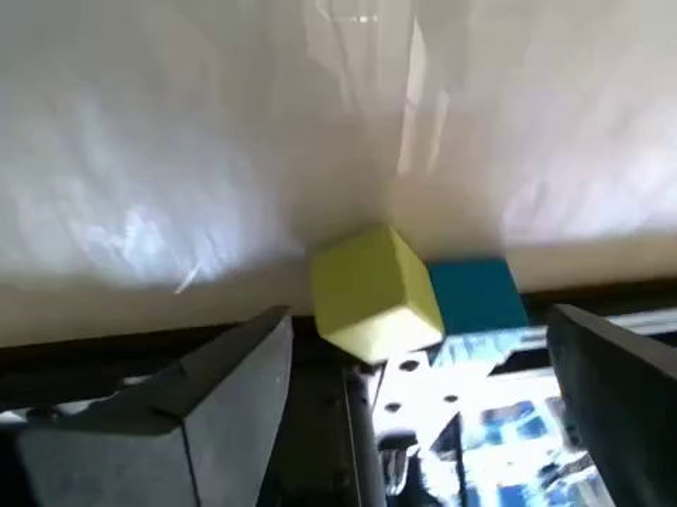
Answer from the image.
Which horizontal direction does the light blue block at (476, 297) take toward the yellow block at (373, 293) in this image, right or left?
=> Left.
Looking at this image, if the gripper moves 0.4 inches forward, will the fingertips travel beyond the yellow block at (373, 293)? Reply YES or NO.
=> NO.
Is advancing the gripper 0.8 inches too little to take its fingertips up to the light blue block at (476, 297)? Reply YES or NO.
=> YES.
